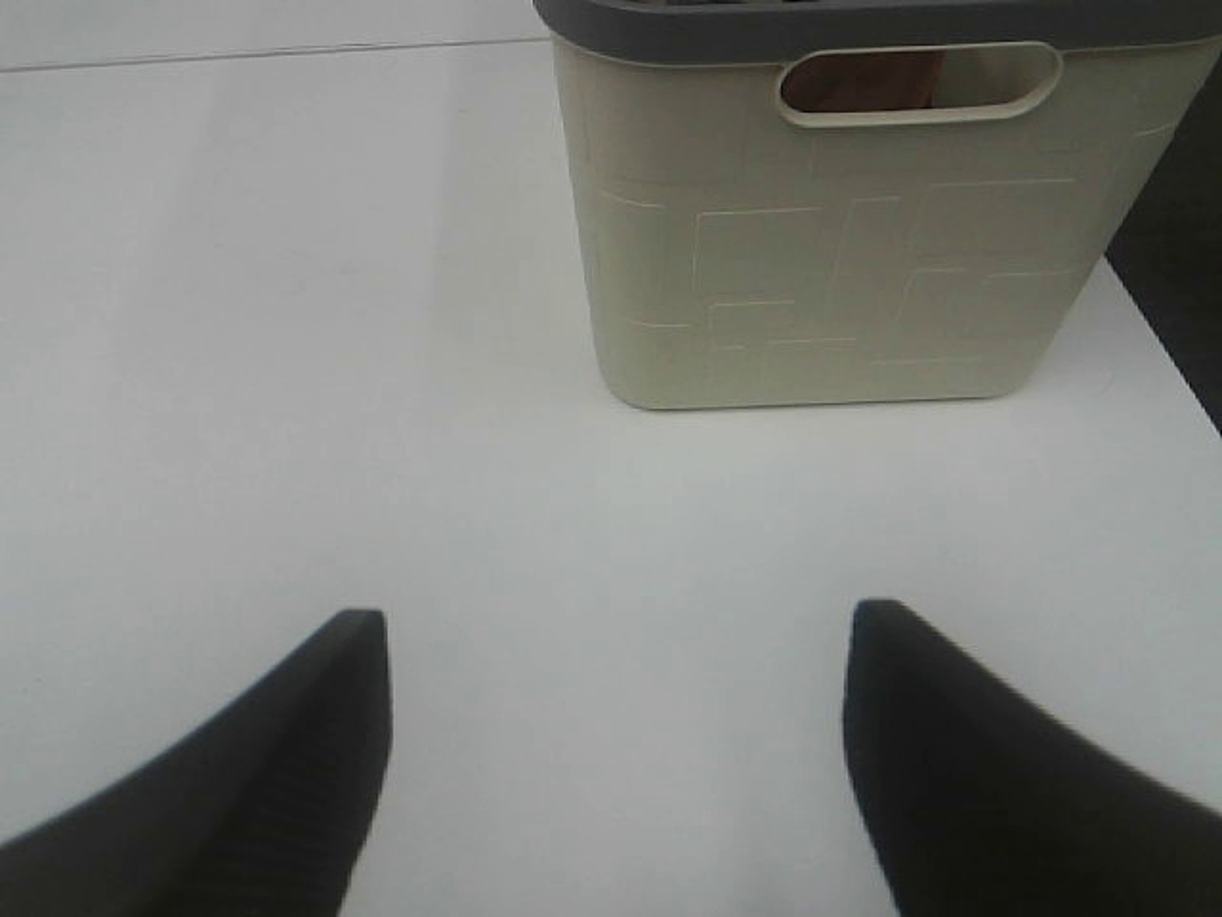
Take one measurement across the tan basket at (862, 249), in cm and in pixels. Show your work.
Real size ~ 21.9 cm
Opposite edges: (575, 205), (1131, 205)
Apparent size = 1131 - 575 = 556 px
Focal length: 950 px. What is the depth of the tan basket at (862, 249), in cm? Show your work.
Depth = focal length * real size / apparent size = 950 * 21.9 / 556 = 37.4 cm
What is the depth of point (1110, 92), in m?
0.33
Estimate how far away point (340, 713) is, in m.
0.10
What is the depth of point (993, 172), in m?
0.36
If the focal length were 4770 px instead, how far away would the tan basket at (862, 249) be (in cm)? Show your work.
Depth = focal length * real size / apparent size = 4770 * 21.9 / 556 = 187.9 cm
